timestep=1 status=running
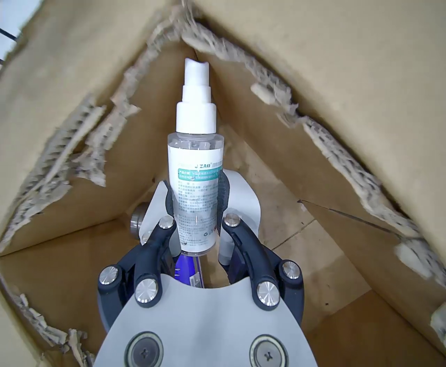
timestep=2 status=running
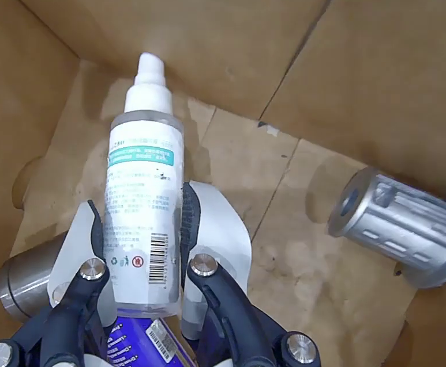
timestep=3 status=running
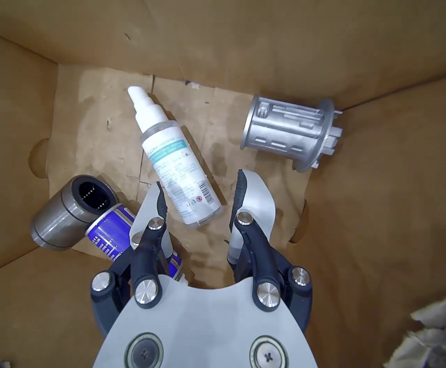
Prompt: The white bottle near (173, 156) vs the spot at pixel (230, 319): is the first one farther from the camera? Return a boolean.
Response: True

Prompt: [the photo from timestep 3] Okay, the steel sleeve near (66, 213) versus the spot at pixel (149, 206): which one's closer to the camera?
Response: The spot at pixel (149, 206).

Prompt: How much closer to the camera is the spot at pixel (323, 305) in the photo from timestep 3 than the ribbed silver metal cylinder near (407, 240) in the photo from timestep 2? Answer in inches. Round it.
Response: 2 inches.

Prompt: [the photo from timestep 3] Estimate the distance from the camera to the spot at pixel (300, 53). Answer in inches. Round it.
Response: About 3 inches.

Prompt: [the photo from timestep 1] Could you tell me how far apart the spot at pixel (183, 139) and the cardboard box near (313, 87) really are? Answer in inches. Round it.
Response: About 3 inches.

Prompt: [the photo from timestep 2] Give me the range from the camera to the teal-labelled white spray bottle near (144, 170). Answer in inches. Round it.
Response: About 5 inches.

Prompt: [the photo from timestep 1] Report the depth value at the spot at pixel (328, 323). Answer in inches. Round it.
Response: About 7 inches.

